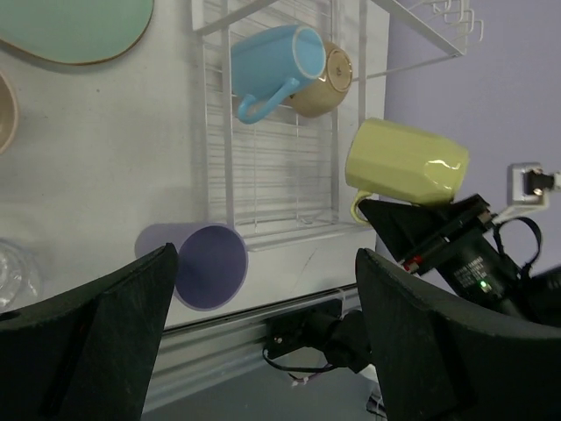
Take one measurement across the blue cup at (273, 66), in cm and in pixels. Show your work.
Actual size ≈ 8.0 cm
Endpoints: (257, 33), (288, 96)
Size in pixels = sqrt((288 - 257)^2 + (96 - 33)^2) = 70 px
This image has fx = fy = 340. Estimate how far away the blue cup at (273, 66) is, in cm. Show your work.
Distance from the camera = focal length * actual size / size in pixels = 340 * 8.0 / 70 = 38.9 cm
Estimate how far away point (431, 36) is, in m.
0.412
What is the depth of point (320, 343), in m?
0.580
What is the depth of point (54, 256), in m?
0.352
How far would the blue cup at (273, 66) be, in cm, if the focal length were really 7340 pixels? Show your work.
Distance from the camera = focal length * actual size / size in pixels = 7340 * 8.0 / 70 = 838.9 cm
